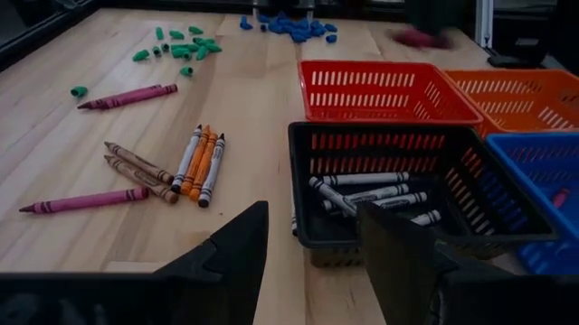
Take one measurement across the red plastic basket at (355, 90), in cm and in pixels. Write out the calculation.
Real size ≈ 15.8 cm
Opposite edges: (302, 90), (460, 94)
Size in the image = √((460 − 302)² + (94 − 90)²) = 158 px
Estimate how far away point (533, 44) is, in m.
0.615
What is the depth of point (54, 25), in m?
0.468
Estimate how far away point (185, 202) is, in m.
0.242
